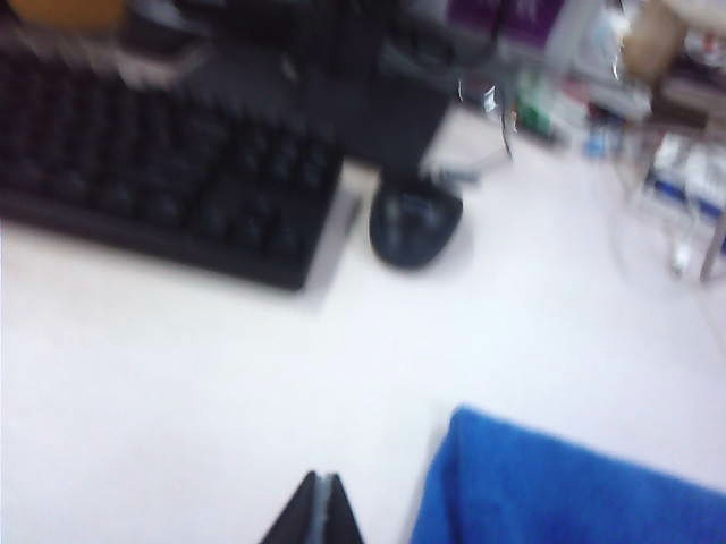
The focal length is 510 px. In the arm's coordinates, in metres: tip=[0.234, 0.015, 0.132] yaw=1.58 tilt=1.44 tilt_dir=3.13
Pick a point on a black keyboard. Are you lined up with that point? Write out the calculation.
Black keyboard: at (157, 172)
Where the gripper would land, going straight down: below the image
Offset right in the image ≈ -0.104 m
Offset up in the image ≈ 0.210 m
Image right, in the arm's axes = (cos(yaw), sin(yaw)) = (cos(1.58), sin(1.58)) = (-0.009, 1.000)
Image up, in the arm's axes = (-sin(yaw), cos(yaw)) = (-1.000, -0.009)
Move = offset right × image right + offset up × image up = -0.104 × (-0.009, 1.000) + 0.210 × (-1.000, -0.009) = (-0.209, -0.106) m
Goal = tip + move = (0.234, 0.015) + (-0.209, -0.106) = (0.025, -0.091) m
Length of the move = √((-0.209)² + (-0.106)²) = 0.234 m
Lined up (within 0.02 m)? 0.234 ≥ 0.02, so no
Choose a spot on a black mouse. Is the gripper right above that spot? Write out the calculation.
Black mouse: at (414, 214)
Where the gripper would land, going straight down: below the image
Offset right in the image ≈ 0.048 m
Offset up in the image ≈ 0.232 m
Image right, in the arm's axes = (cos(yaw), sin(yaw)) = (cos(1.58), sin(1.58)) = (-0.009, 1.000)
Image up, in the arm's axes = (-sin(yaw), cos(yaw)) = (-1.000, -0.009)
Move = offset right × image right + offset up × image up = 0.048 × (-0.009, 1.000) + 0.232 × (-1.000, -0.009) = (-0.232, 0.046) m
Goal = tip + move = (0.234, 0.015) + (-0.232, 0.046) = (0.002, 0.061) m
Length of the move = √((-0.232)² + 0.046²) = 0.237 m
Lined up (within 0.02 m)? 0.237 ≥ 0.02, so no
